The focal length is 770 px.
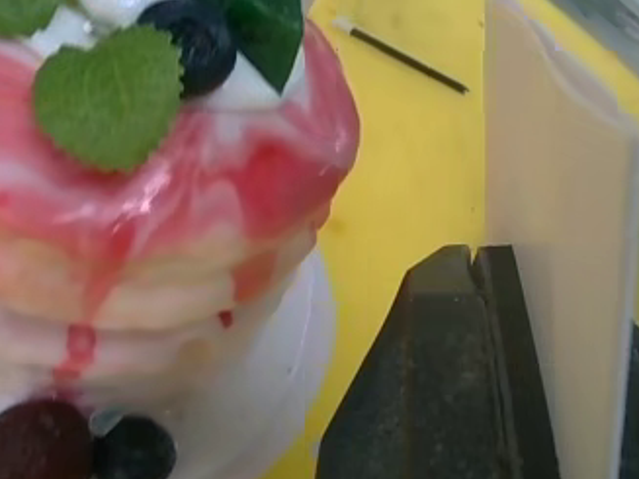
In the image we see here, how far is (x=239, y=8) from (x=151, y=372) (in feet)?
0.19

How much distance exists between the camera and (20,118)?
10.1 cm

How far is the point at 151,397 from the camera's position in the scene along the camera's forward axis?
0.14 metres

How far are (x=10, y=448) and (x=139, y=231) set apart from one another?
0.132 ft

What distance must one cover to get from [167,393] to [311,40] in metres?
0.07

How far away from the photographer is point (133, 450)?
13.0 centimetres

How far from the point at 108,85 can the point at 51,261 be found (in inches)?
0.99

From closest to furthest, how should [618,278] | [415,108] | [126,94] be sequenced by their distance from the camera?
[618,278]
[126,94]
[415,108]

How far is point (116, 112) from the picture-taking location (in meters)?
0.10

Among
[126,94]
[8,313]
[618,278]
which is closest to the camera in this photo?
[618,278]

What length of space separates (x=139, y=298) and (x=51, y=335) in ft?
0.05

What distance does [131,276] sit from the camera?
11.0cm

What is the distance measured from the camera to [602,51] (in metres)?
0.38

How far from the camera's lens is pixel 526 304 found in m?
0.07

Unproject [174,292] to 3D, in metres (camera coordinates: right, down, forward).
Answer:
(-0.021, 0.007, 0.116)

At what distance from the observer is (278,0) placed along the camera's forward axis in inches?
4.38

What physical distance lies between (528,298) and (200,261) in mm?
54

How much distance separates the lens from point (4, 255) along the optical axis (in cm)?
10.6

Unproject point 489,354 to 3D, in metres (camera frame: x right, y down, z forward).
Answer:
(0.015, 0.010, 0.067)

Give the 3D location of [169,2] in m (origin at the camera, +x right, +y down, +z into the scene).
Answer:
(-0.020, -0.031, 0.104)

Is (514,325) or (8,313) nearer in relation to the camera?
(514,325)

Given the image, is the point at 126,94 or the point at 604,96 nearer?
the point at 604,96

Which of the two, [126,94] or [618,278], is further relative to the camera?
[126,94]
